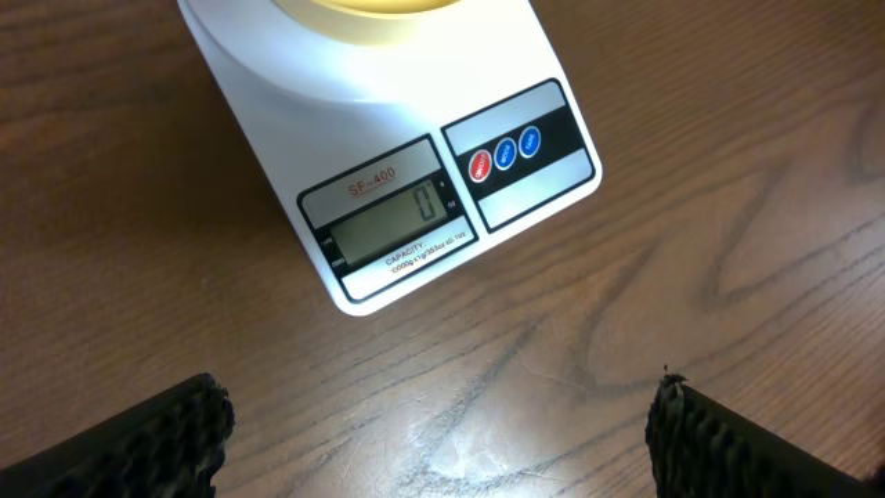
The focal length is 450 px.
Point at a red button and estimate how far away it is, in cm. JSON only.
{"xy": [480, 161], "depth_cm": 21.6}
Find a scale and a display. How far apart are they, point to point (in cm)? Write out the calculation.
Scale: at (419, 137), depth ≈ 20.7 cm
Display: at (392, 222), depth ≈ 20.6 cm
Offset in the image plane ≈ 4.1 cm
Depth offset = 20.7 − 20.6 = 0.1 cm
Total distance = √(offset in the image plane² + depth offset²) = √(4.1² + 0.1²) = 4.1 cm
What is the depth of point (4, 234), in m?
0.19
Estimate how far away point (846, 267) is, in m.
0.29
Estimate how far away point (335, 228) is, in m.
0.20
